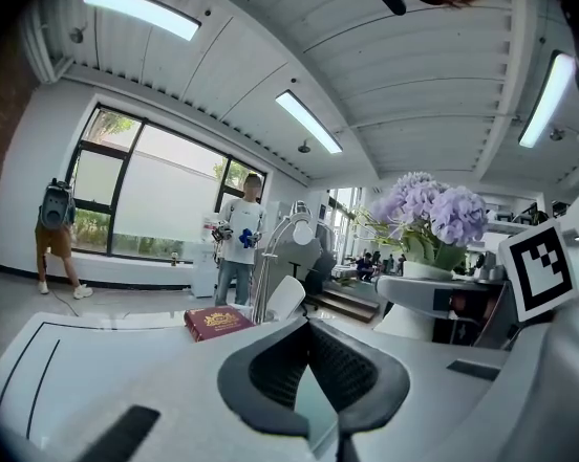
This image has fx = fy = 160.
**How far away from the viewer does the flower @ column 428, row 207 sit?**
0.10 m.

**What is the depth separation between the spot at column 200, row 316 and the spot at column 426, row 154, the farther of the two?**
1.54 m behind.

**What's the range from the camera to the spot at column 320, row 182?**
It's about 3.93 m away.

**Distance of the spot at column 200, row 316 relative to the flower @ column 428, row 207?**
I get 0.55 m.

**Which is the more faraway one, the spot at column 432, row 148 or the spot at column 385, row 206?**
Farther: the spot at column 432, row 148

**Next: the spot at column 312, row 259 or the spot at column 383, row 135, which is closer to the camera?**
I'd say the spot at column 383, row 135.

